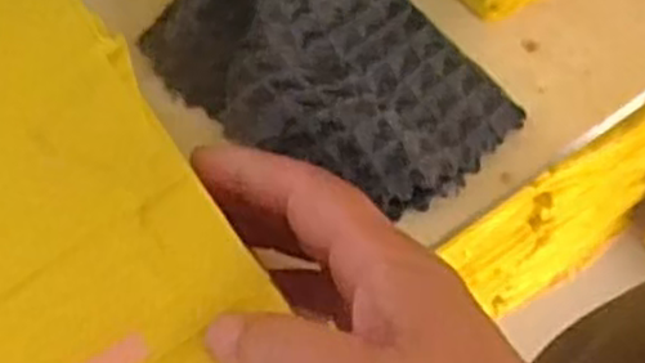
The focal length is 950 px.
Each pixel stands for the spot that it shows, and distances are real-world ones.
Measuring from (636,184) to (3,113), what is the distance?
0.578 meters

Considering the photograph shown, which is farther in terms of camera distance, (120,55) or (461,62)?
(461,62)

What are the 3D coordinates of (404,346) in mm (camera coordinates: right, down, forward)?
(21, 43, 246)

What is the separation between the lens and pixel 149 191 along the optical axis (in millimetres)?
286

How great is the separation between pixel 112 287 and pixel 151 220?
23 millimetres

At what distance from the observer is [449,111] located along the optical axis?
380 mm

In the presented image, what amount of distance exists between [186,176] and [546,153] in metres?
0.165

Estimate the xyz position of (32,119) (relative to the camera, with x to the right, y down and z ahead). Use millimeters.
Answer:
(-91, -20, 297)

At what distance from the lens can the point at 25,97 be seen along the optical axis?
0.300 m

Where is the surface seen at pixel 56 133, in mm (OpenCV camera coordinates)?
(-83, -15, 294)

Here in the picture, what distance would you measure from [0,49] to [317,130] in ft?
0.401

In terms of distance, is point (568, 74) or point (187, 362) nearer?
point (187, 362)

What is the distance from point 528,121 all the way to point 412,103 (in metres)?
0.050

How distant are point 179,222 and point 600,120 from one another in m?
0.198

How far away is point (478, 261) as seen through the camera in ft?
2.226

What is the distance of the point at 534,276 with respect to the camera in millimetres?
780

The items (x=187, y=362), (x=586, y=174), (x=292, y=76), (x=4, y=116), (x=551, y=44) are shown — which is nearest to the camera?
(x=187, y=362)

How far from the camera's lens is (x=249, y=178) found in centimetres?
29.5

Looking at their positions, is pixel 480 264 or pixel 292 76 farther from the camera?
pixel 480 264

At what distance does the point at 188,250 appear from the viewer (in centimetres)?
27.6

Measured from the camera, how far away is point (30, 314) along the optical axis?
275mm

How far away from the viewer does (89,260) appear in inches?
11.00

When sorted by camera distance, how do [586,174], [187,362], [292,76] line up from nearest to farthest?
[187,362]
[292,76]
[586,174]
